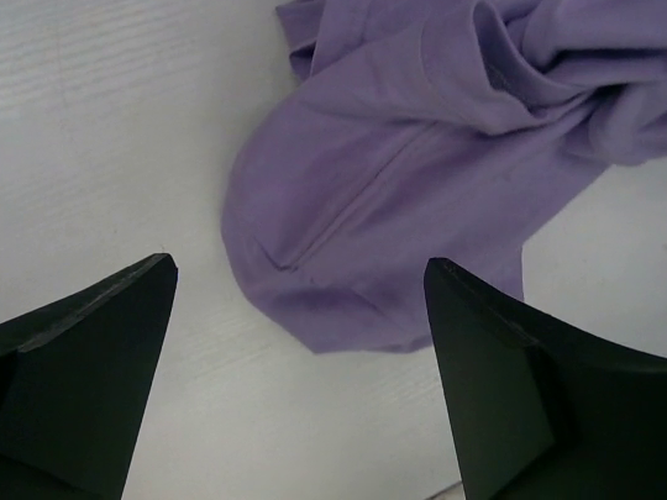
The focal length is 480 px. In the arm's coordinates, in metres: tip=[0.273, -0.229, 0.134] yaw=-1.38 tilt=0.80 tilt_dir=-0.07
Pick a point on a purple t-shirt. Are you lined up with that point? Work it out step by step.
Purple t-shirt: pixel (420, 130)
Spot straight below the gripper: (257, 225)
Error right in the picture ≈ 0.077 m
Error up in the picture ≈ 0.045 m
Picture right, in the arm's axes = (cos(yaw), sin(yaw)) = (cos(-1.38), sin(-1.38)) = (0.190, -0.982)
Picture up, in the arm's axes = (-sin(yaw), cos(yaw)) = (0.982, 0.190)
Move = error right × picture right + error up × picture up = 0.077 × (0.190, -0.982) + 0.045 × (0.982, 0.190) = (0.059, -0.067) m
Goal = tip + move = (0.273, -0.229) + (0.059, -0.067) = (0.332, -0.296) m
Distance to move = √(0.059² + (-0.067)²) = 0.089 m
Lined up (within 0.02 m)? 0.089 ≥ 0.02, so no
